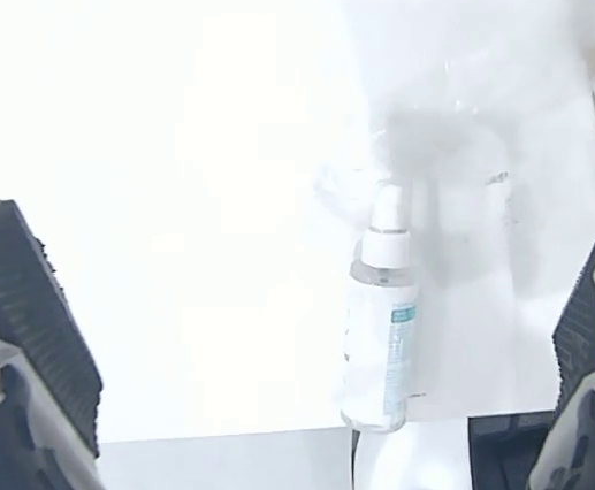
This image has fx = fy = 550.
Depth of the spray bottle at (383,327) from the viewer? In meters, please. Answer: 0.296 m.
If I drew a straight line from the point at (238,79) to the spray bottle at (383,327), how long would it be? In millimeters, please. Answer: 159 mm.
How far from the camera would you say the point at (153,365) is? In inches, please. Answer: 13.9 in.
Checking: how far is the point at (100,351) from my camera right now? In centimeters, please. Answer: 35.5 cm.
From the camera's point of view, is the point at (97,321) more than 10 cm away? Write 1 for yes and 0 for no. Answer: 1
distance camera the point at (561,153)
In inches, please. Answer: 11.9 in.
